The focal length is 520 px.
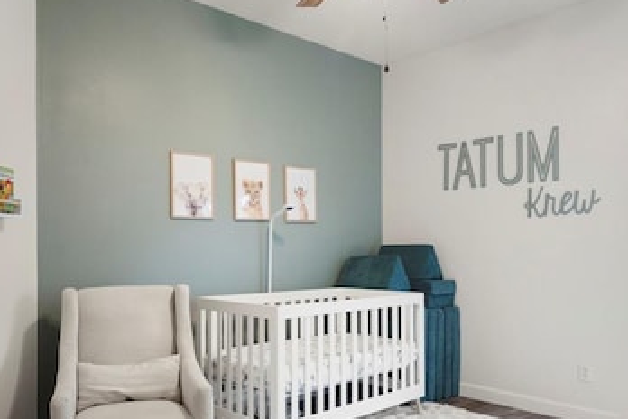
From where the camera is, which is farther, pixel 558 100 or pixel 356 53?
pixel 356 53

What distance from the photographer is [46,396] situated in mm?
2555

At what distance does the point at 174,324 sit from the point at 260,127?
163 cm

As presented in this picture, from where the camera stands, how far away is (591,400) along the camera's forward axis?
3.36m

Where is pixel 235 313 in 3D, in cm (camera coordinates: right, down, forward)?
(-45, 59, 285)

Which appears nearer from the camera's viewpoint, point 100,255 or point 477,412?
point 100,255

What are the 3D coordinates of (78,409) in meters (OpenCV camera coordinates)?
(-1.05, 0.89, 2.15)

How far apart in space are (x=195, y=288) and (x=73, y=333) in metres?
0.98

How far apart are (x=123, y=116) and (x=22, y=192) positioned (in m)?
0.75

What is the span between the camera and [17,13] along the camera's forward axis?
246 cm

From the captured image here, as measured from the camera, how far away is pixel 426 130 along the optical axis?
430 centimetres

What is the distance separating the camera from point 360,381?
3136 millimetres

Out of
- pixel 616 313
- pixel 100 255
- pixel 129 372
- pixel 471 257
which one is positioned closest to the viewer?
pixel 129 372

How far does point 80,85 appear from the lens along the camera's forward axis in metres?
2.78

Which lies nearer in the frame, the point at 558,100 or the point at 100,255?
the point at 100,255

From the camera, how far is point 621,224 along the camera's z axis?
3323 millimetres

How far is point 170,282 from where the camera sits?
122 inches

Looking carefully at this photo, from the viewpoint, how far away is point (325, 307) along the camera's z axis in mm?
2938

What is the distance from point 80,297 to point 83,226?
18.4 inches

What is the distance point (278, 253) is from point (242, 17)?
1.65 m

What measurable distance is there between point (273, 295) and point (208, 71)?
1.56 m

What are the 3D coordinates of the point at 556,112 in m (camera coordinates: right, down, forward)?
(1.58, -0.62, 3.62)

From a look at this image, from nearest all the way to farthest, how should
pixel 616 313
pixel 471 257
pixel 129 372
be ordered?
pixel 129 372, pixel 616 313, pixel 471 257
